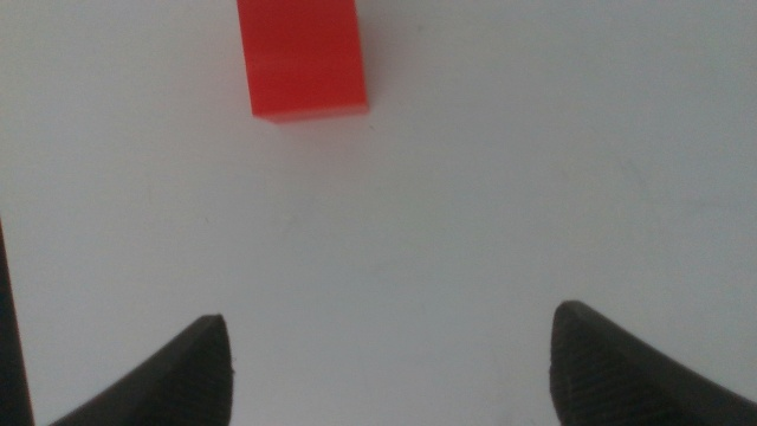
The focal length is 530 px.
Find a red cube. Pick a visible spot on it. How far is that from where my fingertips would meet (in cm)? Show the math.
Where the fingertips would meet: at (401, 344), depth ≈ 11.9 cm
Red cube: at (301, 36), depth ≈ 22.7 cm
Forward = object depth - fingertip depth = 22.7 - 11.9 = 10.8 cm
Right of the fingertips ≈ -3.9 cm
Down from the fingertips ≈ -10.5 cm
Straight-line distance = √(forward² + right² + down²) = √(10.8² + (-3.9)² + (-10.5)²) = 15.6 cm
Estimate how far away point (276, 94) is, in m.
0.23
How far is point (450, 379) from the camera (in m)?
0.29
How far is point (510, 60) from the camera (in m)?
0.28
